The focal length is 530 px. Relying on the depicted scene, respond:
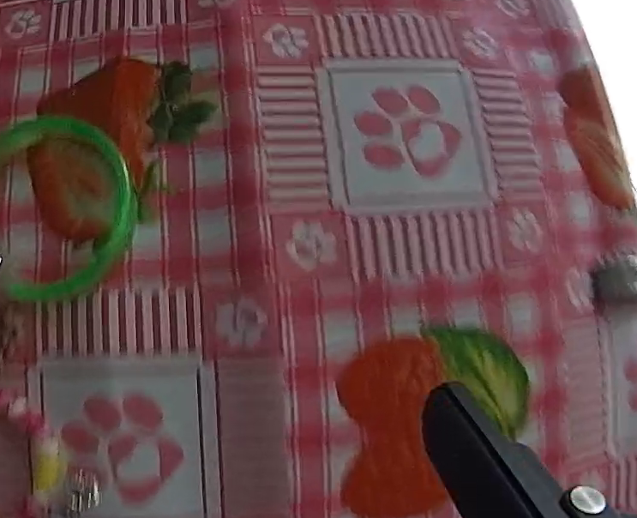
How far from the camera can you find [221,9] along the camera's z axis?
22.4cm

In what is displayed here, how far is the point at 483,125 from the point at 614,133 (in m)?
0.086

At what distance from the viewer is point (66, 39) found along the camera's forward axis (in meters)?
0.212

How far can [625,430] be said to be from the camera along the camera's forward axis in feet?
0.719

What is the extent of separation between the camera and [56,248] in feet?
0.639

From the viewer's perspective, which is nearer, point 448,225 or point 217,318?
point 217,318

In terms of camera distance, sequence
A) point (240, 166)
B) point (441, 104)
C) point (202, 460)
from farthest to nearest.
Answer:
point (441, 104) → point (240, 166) → point (202, 460)

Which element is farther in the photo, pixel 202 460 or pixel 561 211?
pixel 561 211

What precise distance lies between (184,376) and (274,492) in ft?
0.191

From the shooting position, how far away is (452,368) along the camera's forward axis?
210 millimetres

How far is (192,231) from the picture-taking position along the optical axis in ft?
0.668

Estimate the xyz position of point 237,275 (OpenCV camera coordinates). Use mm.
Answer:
(-31, 7, 203)

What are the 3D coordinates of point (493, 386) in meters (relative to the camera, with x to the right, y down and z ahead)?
(0.076, 0.053, 0.211)

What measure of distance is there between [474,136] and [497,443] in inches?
6.67

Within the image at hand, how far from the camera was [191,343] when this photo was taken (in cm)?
19.6

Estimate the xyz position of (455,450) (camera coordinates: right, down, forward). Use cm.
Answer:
(2.9, 3.8, 9.9)

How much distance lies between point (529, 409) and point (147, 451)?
0.160m

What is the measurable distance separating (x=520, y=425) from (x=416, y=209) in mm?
104

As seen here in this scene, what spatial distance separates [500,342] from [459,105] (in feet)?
0.349

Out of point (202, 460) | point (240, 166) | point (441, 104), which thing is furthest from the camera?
point (441, 104)

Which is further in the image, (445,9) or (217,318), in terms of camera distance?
(445,9)

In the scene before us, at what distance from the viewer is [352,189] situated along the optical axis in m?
0.216

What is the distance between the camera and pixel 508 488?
8.1cm
